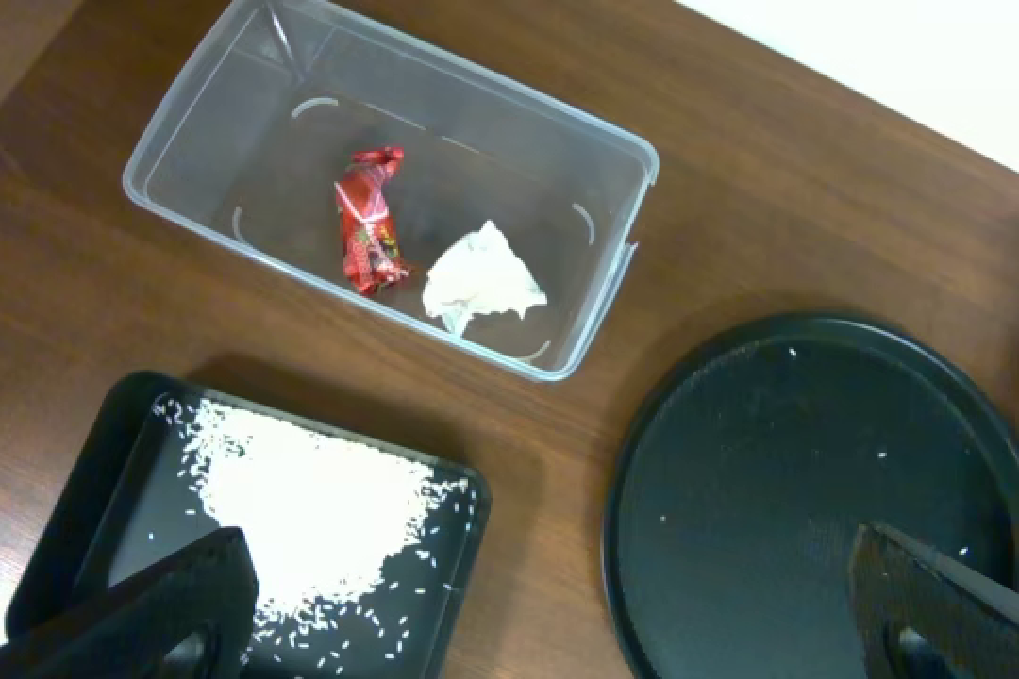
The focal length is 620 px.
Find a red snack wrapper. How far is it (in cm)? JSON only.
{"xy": [376, 266], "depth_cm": 46.3}
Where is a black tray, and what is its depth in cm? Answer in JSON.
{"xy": [812, 430], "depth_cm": 49.7}
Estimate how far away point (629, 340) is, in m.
0.499
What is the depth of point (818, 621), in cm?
46.7
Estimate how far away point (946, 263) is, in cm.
54.9
